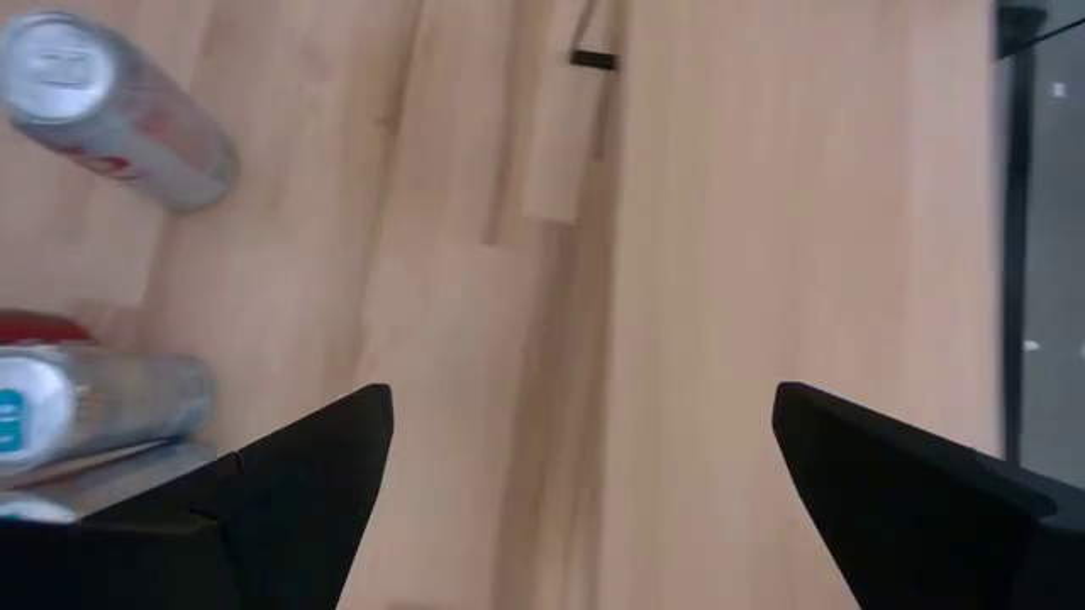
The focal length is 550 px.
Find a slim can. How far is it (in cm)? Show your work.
Location: (92, 100)
Opposite edges: (86, 166), (145, 57)
Span in the image = sqrt((145 - 86)^2 + (166 - 57)^2) = 124 px
Real span ≈ 6.0 cm
Depth = focal length * real span / span in the image = 550 * 6.0 / 124 = 26.6 cm
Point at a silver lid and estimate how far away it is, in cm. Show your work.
Location: (36, 383)
Opposite edges: (38, 351), (38, 465)
Span in the image = 465 - 351 = 114 px
Real span ≈ 4.5 cm
Depth = focal length * real span / span in the image = 550 * 4.5 / 114 = 21.7 cm
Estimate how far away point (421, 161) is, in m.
0.386
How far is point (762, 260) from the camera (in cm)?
25.5
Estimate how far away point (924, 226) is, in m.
0.268
